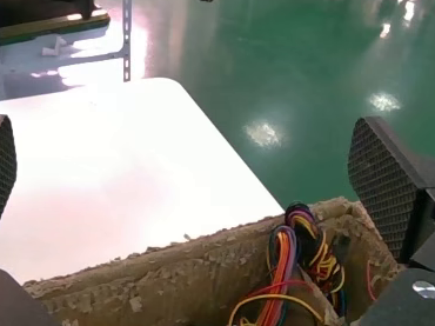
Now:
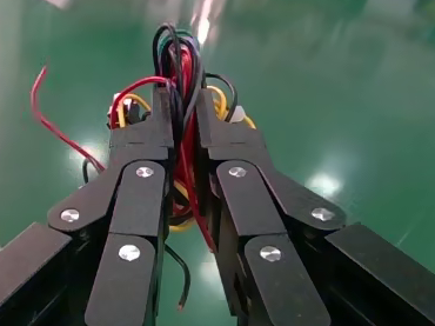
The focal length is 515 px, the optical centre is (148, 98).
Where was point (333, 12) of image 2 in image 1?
out of view
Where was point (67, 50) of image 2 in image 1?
[277, 21]
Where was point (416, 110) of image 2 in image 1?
out of view
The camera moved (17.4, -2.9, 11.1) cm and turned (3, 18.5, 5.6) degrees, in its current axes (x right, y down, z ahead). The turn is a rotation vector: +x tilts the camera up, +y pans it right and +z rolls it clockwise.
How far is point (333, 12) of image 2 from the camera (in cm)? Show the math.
Same point in image 1: out of view, so can't triangulate
Depth: about 394.3 cm
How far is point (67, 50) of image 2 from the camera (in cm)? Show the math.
Same point in image 1: (277, 21)
Lens distortion: small
Corrected for the turn = (277, 21) rotated by (-3, -18.5, -5.6) degrees = (101, 46)
Shift in x = 101 - 67 = 34 px
Pixels from centre = 101 - 148 = -47 px
Depth = (focal length * move right - pixels from centre * move ahead) / shift = (515 * 17.4 - (-47) * 11.1) / 34 = (8961 - (-521.7)) / 34 = 9482.7 / 34 = 278.9 cm
